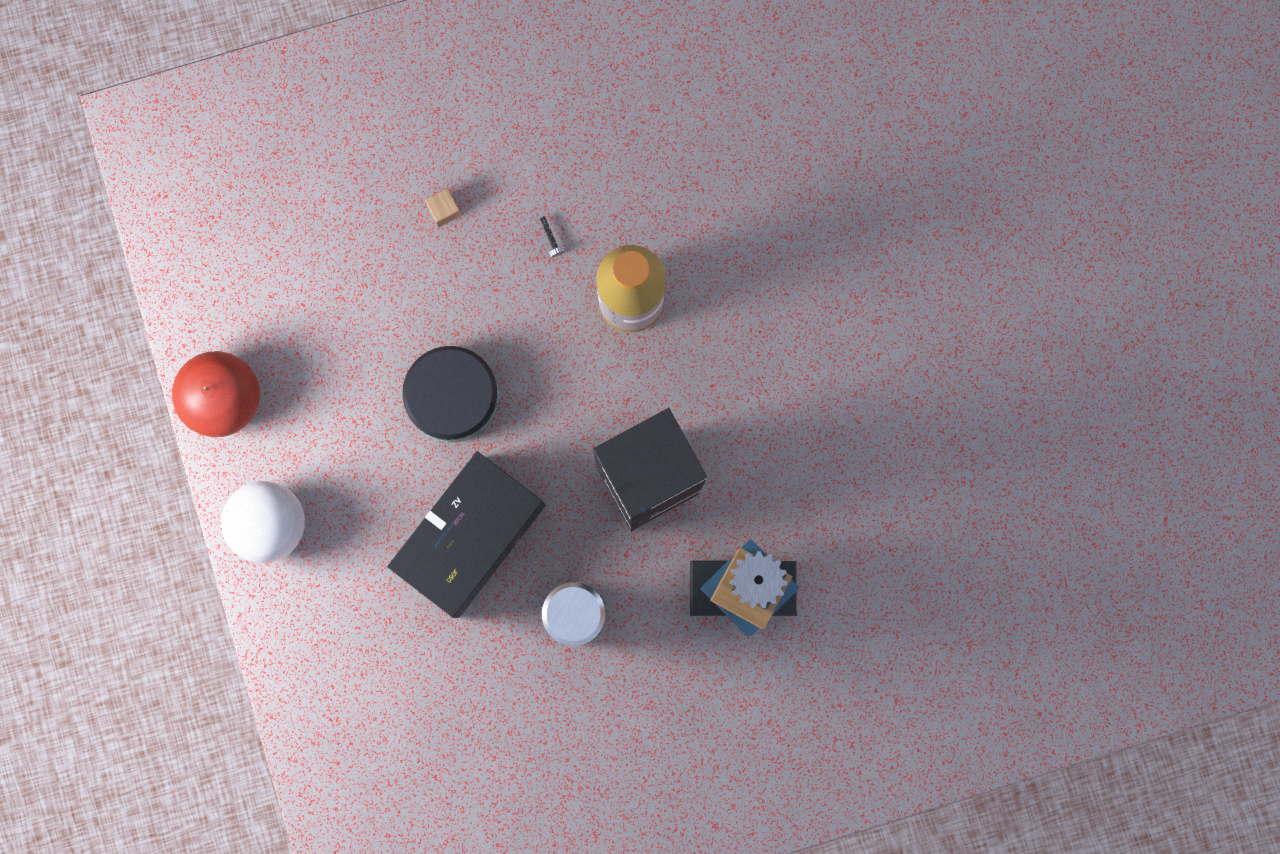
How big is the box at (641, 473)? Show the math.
Physical span ~ 7.5 cm
Edges: (609, 491), (690, 447)
Span in pixels = sqrt((690 - 609)**2 + (491 - 447)**2) = 92 px
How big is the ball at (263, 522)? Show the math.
Physical span ~ 7.1 cm
Edges: (221, 522), (304, 522)
Span in pixels = 304 - 221 = 83 px
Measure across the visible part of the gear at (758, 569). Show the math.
Physical span ~ 4.2 cm
Edges: (758, 551), (758, 603)
Span in pixels = 603 - 551 = 52 px
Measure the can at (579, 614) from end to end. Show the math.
Physical span ~ 5.3 cm
Edges: (542, 614), (606, 614)
Span in pixels = 606 - 542 = 64 px
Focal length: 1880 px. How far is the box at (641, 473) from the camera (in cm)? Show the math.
Distance = focal length * physical span / span in pixels = 1880 * 7.5 / 92 = 153.3 cm
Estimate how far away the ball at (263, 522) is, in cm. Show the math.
Distance = focal length * physical span / span in pixels = 1880 * 7.1 / 83 = 160.8 cm
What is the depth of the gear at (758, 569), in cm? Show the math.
Distance = focal length * physical span / span in pixels = 1880 * 4.2 / 52 = 151.8 cm
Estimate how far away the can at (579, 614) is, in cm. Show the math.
Distance = focal length * physical span / span in pixels = 1880 * 5.3 / 64 = 155.7 cm
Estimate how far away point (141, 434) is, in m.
2.381
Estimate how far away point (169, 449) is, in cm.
237.9
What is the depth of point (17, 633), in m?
2.355
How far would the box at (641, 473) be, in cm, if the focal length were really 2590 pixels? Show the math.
Distance = focal length * physical span / span in pixels = 2590 * 7.5 / 92 = 211.1 cm
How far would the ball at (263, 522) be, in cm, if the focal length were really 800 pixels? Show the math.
Distance = focal length * physical span / span in pixels = 800 * 7.1 / 83 = 68.4 cm
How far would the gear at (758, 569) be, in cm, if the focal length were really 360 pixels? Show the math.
Distance = focal length * physical span / span in pixels = 360 * 4.2 / 52 = 29.1 cm
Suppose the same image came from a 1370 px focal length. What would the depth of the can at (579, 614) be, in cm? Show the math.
Distance = focal length * physical span / span in pixels = 1370 * 5.3 / 64 = 113.5 cm
